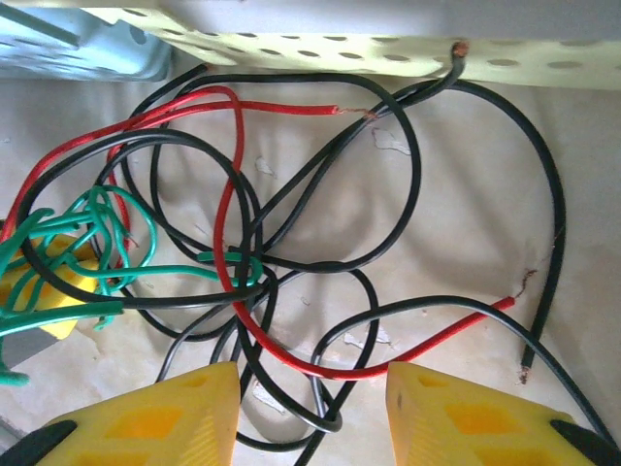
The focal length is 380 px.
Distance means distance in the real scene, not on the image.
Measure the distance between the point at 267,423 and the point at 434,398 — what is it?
0.114 meters

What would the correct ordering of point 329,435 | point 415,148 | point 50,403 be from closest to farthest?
point 415,148 → point 329,435 → point 50,403

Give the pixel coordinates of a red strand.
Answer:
(319, 371)

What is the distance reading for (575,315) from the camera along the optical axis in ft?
0.391

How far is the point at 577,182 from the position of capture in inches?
4.62

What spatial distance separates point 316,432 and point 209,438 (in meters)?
0.095

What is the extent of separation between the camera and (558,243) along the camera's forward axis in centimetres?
12.0

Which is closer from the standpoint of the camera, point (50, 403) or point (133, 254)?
point (133, 254)

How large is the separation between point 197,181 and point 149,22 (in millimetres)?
70

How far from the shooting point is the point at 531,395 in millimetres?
125

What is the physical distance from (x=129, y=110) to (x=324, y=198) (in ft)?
0.372

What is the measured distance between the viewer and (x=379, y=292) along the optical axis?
14.3cm

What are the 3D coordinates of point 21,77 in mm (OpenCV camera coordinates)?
(-161, -89, 210)

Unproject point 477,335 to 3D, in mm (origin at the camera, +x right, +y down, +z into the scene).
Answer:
(58, 34, 131)

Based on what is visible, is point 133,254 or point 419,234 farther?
point 133,254

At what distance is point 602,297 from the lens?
0.381 ft

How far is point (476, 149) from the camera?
0.128 m

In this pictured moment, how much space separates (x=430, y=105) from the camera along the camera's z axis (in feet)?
0.437
